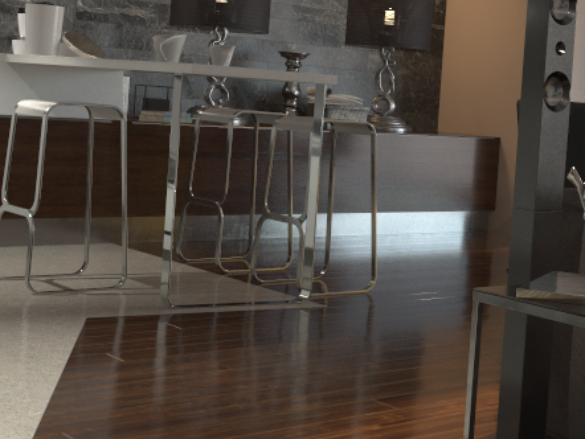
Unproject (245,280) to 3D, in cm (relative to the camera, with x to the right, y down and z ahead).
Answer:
(-21, 29, 576)

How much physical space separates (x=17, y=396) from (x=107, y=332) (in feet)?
2.99

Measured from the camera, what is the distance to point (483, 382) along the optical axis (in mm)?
3877

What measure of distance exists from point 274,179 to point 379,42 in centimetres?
127

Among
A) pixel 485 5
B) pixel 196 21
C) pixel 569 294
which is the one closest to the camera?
pixel 569 294

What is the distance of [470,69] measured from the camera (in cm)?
857

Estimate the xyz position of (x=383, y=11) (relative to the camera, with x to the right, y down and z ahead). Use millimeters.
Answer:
(595, -1398, 7823)

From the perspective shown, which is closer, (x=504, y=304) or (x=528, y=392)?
(x=504, y=304)

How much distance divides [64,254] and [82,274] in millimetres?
630

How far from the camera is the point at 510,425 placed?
2717 mm

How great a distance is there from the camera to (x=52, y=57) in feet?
19.3

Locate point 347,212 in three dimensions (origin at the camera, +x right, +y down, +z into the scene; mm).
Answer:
(354, -46, 7648)

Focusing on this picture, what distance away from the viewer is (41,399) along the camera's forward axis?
356 cm

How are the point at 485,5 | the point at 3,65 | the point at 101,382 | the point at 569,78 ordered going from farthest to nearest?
the point at 485,5
the point at 3,65
the point at 101,382
the point at 569,78

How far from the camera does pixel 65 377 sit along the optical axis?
3827 millimetres

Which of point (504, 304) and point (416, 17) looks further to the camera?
point (416, 17)

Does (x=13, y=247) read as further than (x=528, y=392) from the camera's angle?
Yes

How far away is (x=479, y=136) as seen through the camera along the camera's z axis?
8204 mm

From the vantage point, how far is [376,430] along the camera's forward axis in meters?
3.31

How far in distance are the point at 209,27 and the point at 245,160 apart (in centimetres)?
104

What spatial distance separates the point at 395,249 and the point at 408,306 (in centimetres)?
193

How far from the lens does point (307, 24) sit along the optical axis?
8.14 metres

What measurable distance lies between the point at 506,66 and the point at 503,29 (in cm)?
27
